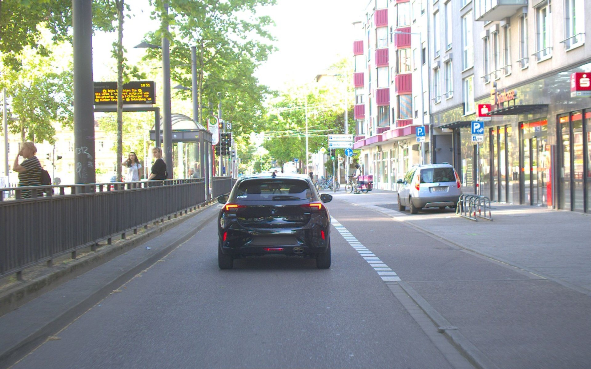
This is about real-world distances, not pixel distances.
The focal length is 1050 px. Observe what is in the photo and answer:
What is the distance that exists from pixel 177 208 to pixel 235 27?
67.6ft

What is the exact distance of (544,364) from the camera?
8247 mm

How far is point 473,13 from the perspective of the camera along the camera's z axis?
1847 inches

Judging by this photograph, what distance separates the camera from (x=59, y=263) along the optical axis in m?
12.3

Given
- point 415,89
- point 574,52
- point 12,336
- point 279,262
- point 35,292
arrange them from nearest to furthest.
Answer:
point 12,336, point 35,292, point 279,262, point 574,52, point 415,89

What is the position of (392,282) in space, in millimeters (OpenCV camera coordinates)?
(1386, 1415, 14816)

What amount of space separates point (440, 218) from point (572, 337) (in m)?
23.7

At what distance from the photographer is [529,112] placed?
34337 millimetres

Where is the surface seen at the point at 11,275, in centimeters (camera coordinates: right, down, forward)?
(-273, 91, 1024)

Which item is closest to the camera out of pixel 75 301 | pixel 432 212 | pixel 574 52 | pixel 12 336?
pixel 12 336

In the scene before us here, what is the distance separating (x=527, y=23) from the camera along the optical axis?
37.2 m

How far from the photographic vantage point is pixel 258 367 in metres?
8.33

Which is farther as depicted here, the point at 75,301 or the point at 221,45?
the point at 221,45

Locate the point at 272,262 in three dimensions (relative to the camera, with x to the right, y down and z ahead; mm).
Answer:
(-296, 1164, 15097)

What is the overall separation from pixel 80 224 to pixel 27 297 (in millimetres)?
3358

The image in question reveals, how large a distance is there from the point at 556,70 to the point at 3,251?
26574 mm

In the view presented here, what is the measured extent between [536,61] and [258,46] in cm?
1253

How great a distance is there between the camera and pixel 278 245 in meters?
14.9

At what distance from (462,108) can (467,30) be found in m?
3.82

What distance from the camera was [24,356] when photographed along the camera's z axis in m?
8.21

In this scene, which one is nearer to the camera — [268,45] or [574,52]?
[574,52]

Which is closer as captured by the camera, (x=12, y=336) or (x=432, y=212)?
(x=12, y=336)

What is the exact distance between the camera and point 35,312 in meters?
10.4
